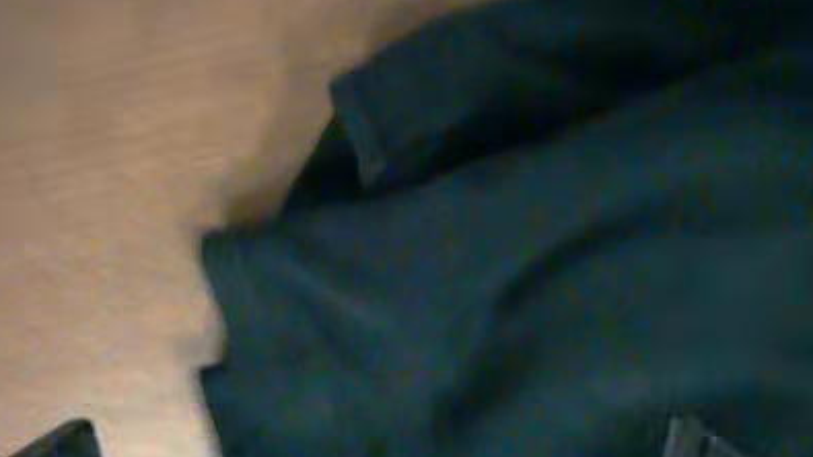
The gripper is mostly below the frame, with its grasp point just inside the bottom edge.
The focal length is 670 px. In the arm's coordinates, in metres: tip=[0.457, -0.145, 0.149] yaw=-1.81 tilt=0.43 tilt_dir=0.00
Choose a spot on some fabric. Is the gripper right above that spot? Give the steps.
Fabric: pixel (663, 204)
Going straight down, the gripper lands at: (431, 296)
Offset right in the picture ≈ 0.079 m
Offset up in the picture ≈ 0.033 m
Picture right, in the arm's axes = (cos(yaw), sin(yaw)) = (cos(-1.81), sin(-1.81)) = (-0.237, -0.972)
Picture up, in the arm's axes = (-sin(yaw), cos(yaw)) = (0.972, -0.237)
Move = offset right * picture right + offset up * picture up = 0.079 * (-0.237, -0.972) + 0.033 * (0.972, -0.237) = (0.013, -0.085) m
Goal = tip + move = (0.457, -0.145) + (0.013, -0.085) = (0.470, -0.230) m
Distance to move = sqrt(0.013^2 + (-0.085)^2) = 0.086 m
Lined up (within 0.02 m)? 0.086 >= 0.02, so no
